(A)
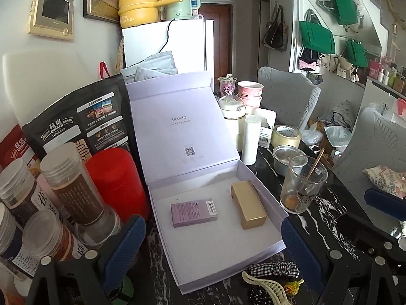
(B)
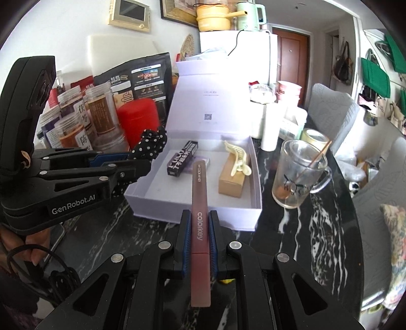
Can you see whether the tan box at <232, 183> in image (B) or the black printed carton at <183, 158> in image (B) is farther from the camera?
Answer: black printed carton
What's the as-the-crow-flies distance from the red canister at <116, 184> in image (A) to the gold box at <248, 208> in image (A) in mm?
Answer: 243
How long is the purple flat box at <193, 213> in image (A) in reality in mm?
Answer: 90
